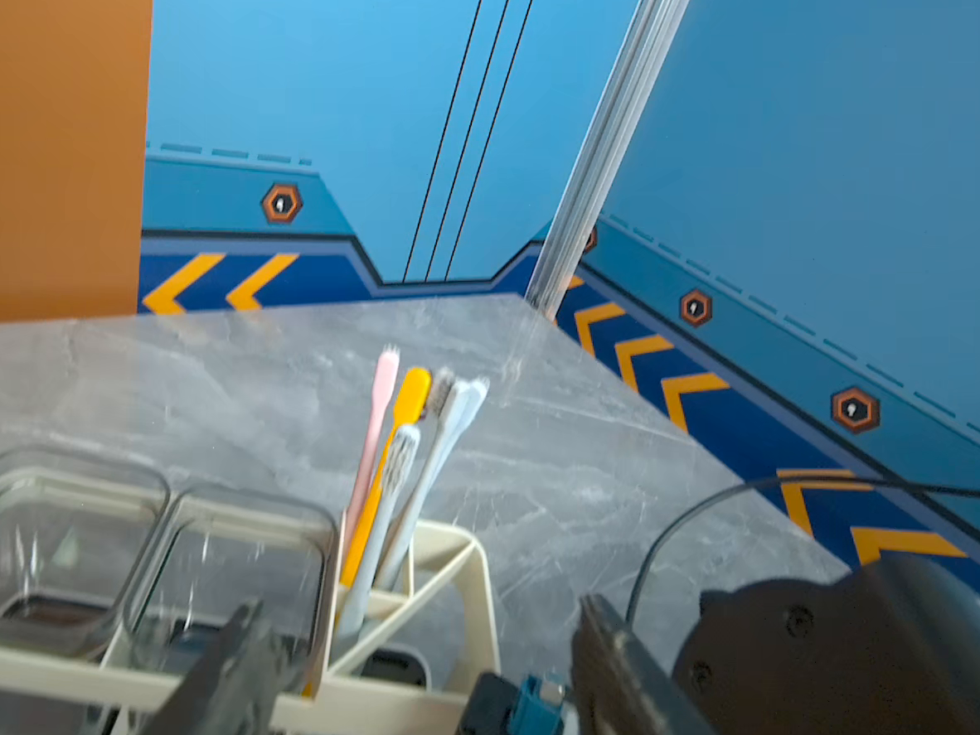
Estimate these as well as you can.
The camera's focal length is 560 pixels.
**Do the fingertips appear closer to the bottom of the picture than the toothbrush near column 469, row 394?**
yes

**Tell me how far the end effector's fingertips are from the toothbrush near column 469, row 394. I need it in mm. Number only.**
156

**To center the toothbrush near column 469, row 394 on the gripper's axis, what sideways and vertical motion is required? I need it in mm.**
right by 19 and down by 55

